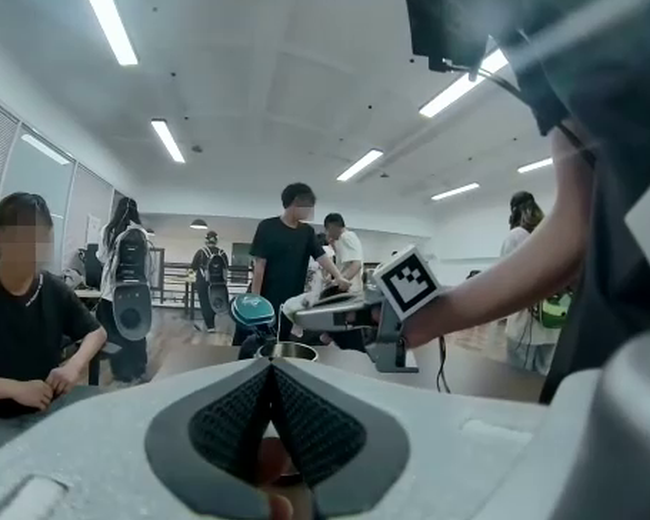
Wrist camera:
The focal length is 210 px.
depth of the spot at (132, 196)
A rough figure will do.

About 331 cm

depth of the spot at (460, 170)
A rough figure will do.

About 476 cm

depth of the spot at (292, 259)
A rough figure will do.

About 156 cm

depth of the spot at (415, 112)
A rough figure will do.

About 320 cm

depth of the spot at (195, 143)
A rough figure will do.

About 384 cm

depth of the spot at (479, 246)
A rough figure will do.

About 551 cm

